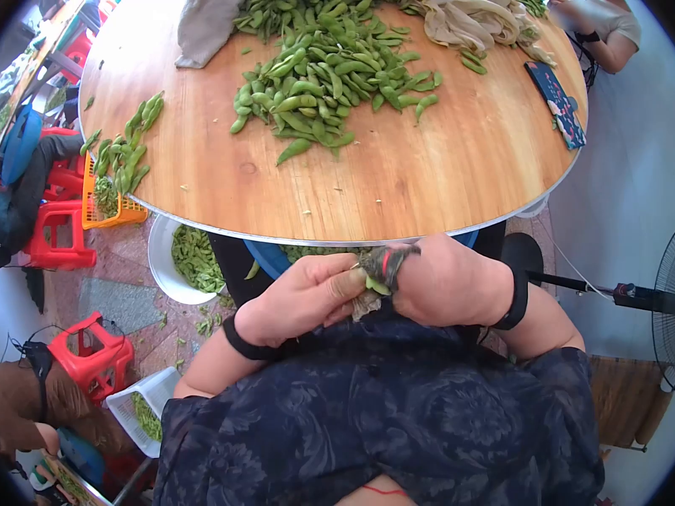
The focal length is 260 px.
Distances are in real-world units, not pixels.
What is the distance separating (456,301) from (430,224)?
0.364 ft

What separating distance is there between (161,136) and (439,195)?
1.134 ft

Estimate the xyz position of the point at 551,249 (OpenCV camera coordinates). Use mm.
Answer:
(1145, -24, 1032)

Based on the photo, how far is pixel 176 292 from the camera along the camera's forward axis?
0.695 metres

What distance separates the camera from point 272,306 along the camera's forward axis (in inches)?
8.16

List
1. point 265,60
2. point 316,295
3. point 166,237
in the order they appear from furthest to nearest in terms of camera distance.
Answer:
point 166,237, point 265,60, point 316,295

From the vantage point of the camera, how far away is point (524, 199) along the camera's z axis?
0.886 feet

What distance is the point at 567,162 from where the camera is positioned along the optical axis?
0.270m

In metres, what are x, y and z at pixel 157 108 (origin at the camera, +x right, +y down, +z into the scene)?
(-0.234, -0.189, 0.236)

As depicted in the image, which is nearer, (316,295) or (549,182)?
(316,295)

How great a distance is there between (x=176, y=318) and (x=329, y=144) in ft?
3.734

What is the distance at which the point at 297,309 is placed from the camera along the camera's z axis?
200 mm

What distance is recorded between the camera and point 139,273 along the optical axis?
99.3 centimetres

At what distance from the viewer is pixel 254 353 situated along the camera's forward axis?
0.239 meters

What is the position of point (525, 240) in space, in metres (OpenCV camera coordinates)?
(0.949, -0.066, 1.056)

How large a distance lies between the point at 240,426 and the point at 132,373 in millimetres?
1432

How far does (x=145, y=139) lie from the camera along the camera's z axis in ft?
0.803

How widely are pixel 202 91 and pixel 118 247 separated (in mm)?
1234

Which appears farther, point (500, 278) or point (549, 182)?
point (549, 182)

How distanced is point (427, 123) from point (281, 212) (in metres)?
0.194

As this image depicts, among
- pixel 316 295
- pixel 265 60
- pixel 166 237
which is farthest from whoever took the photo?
pixel 166 237

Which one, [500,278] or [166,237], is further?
[166,237]

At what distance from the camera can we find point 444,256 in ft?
0.598
